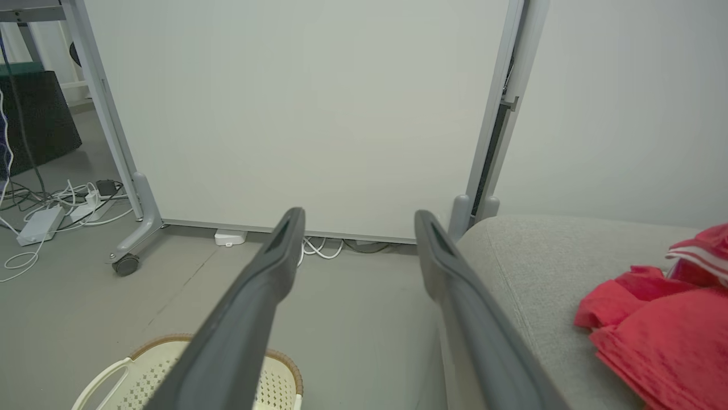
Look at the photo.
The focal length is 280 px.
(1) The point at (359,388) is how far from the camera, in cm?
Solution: 53.9 centimetres
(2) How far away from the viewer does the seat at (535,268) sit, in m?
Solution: 0.344 metres
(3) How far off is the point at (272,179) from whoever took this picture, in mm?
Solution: 776 millimetres
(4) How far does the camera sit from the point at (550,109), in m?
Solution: 0.614 metres
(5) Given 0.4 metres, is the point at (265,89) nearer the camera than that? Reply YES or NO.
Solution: NO
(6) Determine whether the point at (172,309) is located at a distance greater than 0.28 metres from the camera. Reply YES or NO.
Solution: YES
